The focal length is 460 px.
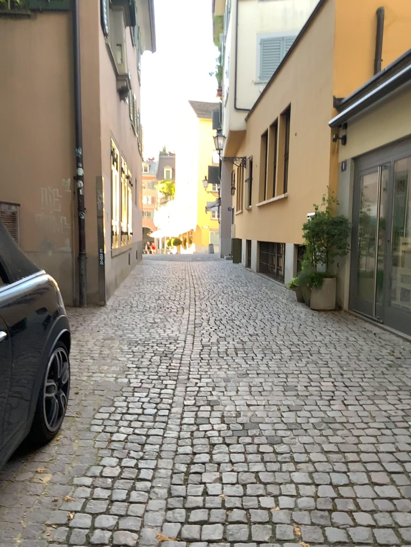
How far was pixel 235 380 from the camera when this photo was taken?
3.92 meters

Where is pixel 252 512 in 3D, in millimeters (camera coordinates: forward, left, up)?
(2100, -221, -1133)

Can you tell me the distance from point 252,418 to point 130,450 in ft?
2.88

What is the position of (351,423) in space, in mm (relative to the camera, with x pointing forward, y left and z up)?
(2980, -958, -1020)

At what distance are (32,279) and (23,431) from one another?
2.42 feet

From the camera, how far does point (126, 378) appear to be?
3.94m

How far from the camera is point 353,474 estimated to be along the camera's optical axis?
7.77 ft

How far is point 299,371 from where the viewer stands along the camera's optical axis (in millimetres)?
4094

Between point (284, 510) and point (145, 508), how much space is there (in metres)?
0.65

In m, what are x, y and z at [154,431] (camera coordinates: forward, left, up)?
(2.92, 0.32, -1.05)

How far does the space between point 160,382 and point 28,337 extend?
1838mm

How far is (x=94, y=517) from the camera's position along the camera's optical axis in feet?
6.76

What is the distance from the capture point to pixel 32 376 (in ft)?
7.31

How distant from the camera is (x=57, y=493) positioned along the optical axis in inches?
87.3

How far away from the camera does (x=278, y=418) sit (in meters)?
3.08

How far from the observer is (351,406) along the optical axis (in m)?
3.27
